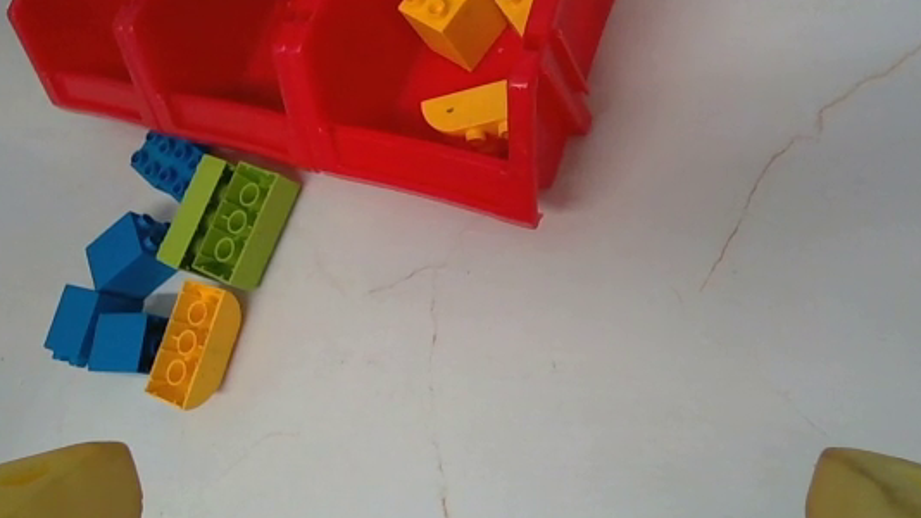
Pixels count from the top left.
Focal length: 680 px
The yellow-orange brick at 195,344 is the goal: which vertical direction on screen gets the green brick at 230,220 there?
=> down
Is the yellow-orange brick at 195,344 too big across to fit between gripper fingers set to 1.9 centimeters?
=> yes
